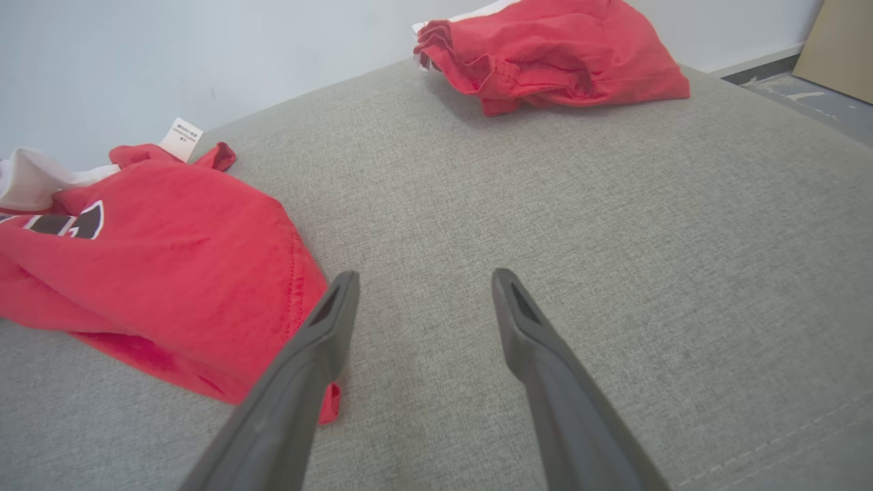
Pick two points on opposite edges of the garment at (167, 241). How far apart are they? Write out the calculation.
True size ≈ 12.4 cm
Opposite edges: (121, 360), (199, 159)
Apparent size = √((199 − 121)² + (360 − 159)²) = 216 px
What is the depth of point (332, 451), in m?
0.125
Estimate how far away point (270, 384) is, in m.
0.069
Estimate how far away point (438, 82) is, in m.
0.286
